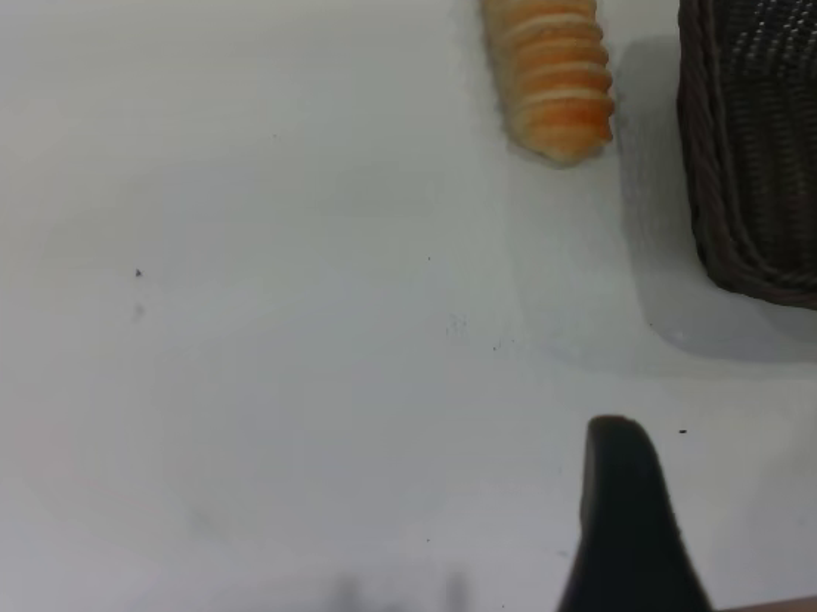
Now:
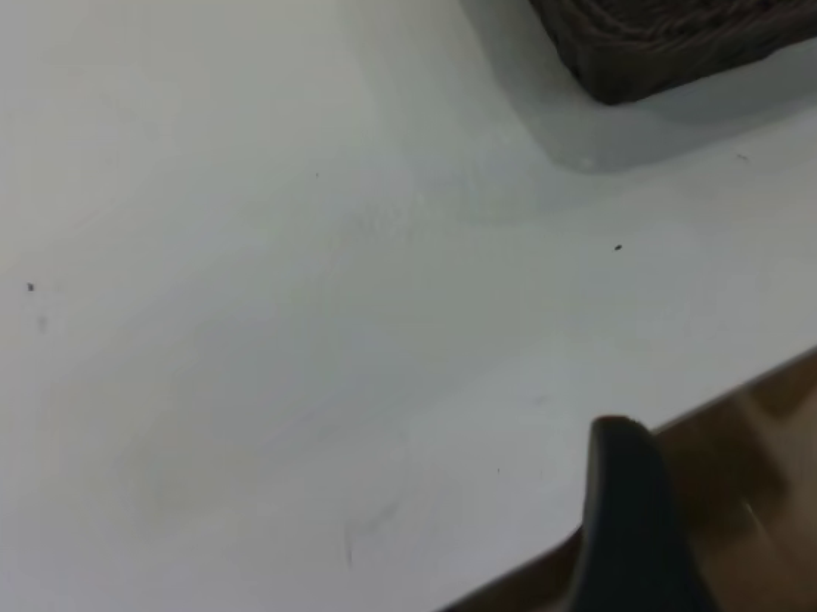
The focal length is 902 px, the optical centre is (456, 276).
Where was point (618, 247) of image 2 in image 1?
[682, 431]
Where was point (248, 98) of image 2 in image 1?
[391, 159]
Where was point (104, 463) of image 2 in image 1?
[151, 466]
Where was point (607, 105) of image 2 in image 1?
[721, 288]
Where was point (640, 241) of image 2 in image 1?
[702, 435]
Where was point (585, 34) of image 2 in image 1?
[726, 255]
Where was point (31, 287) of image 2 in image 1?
[139, 273]
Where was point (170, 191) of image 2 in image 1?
[291, 225]
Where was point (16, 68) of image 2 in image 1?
[191, 53]
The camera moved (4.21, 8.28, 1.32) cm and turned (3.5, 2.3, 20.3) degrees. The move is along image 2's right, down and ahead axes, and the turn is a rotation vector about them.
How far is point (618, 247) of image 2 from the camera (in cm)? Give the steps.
Same point in image 1: (682, 431)
Lens distortion: small
Without the rotation = (682, 431) rotated by (-3.5, -2.3, -20.3) degrees = (696, 403)
Parallax in y = 403 - 247 = 156 px
Pixels from centre = 403 - 276 = 127 px
Depth = (focal length × move down - pixels from centre × move ahead) / parallax = (902 × 8.28 - 127 × 1.32) / 156 = (7468.56 - 167.64) / 156 = 7300.92 / 156 = 46.8 cm
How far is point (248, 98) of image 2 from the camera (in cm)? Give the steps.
Same point in image 1: (391, 159)
Lens distortion: small
Without the rotation = (391, 159) rotated by (-3.5, -2.3, -20.3) degrees = (329, 249)
Parallax in y = 249 - 98 = 151 px
Pixels from centre = 249 - 276 = -27 px
Depth = (focal length × move down - pixels from centre × move ahead) / parallax = (902 × 8.28 - (-27) × 1.32) / 151 = (7468.56 - (-35.64)) / 151 = 7504.2 / 151 = 49.7 cm
